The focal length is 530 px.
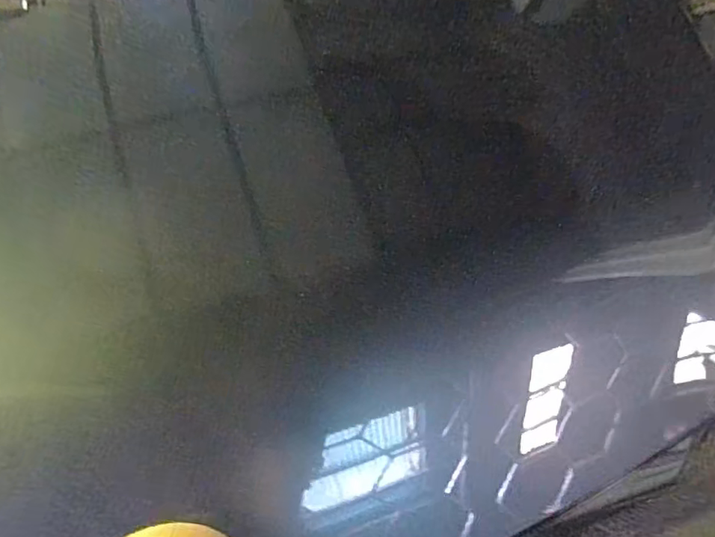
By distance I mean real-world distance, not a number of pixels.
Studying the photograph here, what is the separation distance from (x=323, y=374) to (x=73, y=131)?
28.51 inches

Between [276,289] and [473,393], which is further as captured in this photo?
[473,393]

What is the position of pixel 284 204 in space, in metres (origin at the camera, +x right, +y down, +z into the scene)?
(-0.156, -0.136, 1.159)

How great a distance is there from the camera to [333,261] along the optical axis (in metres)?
1.266

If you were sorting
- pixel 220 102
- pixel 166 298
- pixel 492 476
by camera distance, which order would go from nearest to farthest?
pixel 220 102 → pixel 166 298 → pixel 492 476

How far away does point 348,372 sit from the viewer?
1302mm

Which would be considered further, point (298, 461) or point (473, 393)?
point (473, 393)

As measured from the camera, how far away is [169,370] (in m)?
1.059

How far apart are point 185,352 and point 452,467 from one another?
787mm

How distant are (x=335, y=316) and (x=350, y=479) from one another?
0.378 m

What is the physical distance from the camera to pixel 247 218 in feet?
3.642

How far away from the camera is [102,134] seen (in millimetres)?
849

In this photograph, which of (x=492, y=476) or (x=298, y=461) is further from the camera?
(x=492, y=476)

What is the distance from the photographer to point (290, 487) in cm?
118.5

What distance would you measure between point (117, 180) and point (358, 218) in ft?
1.818

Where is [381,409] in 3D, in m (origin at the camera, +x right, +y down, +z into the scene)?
(0.060, 0.358, 1.342)

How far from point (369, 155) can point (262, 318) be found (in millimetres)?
429

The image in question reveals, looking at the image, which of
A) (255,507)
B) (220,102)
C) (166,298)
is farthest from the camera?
(255,507)

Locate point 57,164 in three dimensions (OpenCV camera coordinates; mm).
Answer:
(-454, -156, 833)

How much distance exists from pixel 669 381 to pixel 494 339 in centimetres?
43.7

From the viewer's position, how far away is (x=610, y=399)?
1411 mm

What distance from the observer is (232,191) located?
105.4 centimetres

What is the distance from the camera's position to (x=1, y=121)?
2.486 feet
